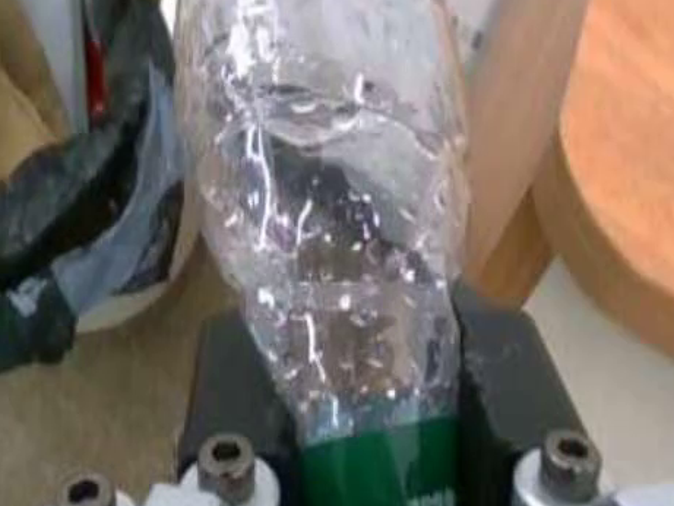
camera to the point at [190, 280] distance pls 65cm
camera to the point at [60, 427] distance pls 56cm
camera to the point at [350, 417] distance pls 10cm
